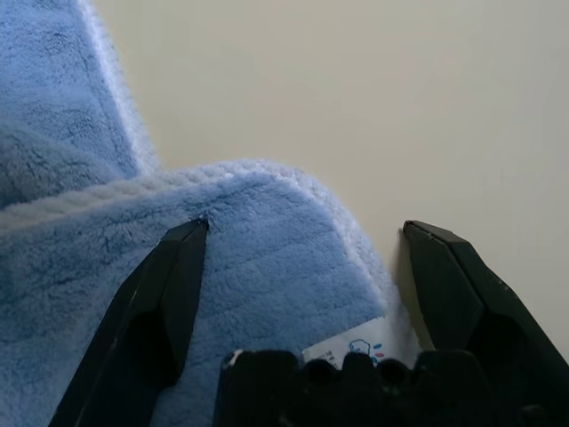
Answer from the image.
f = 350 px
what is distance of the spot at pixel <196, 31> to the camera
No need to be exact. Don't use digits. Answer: One hundred fifty-six millimetres
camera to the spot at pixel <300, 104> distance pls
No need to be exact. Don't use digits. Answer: One hundred fifty-two millimetres
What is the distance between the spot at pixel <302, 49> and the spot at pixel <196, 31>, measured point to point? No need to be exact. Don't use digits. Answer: Forty-eight millimetres
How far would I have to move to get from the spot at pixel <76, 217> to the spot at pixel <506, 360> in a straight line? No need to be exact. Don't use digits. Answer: One hundred twenty-three millimetres
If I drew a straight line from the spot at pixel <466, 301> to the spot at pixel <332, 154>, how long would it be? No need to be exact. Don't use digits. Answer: Eighty millimetres
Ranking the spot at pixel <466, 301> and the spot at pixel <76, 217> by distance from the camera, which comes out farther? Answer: The spot at pixel <76, 217>
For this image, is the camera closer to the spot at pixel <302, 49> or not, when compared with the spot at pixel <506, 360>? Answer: No
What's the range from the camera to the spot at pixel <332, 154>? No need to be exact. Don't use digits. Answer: One hundred forty-four millimetres
